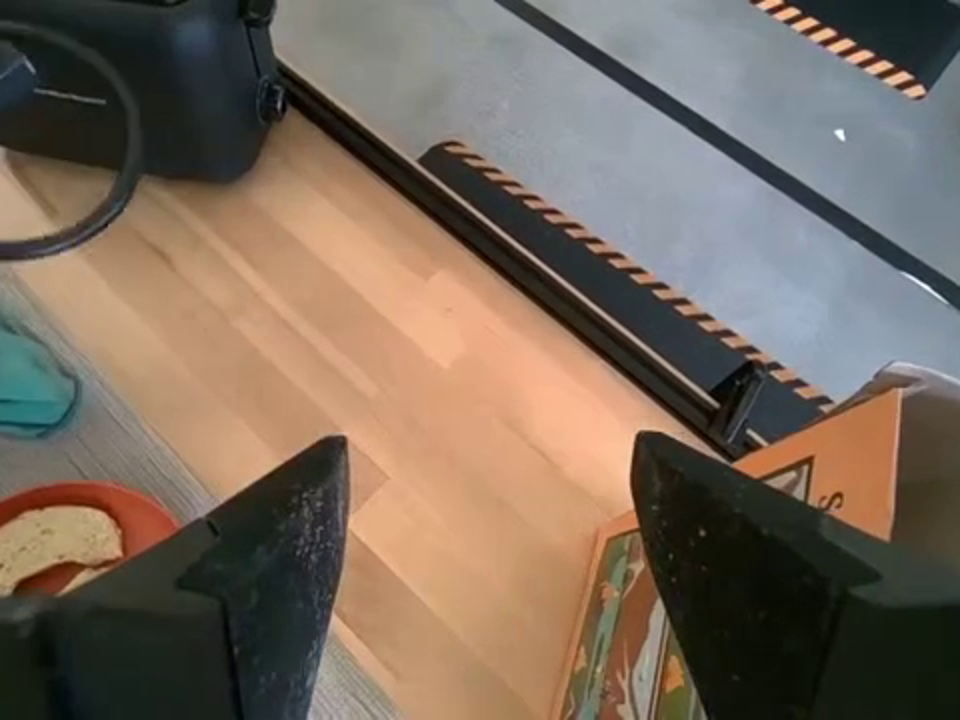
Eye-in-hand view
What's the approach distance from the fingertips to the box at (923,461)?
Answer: Roughly 0.115 meters.
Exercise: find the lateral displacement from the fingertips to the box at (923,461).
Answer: 0.174 meters right, roughly.
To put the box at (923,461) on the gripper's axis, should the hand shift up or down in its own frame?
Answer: Move down.
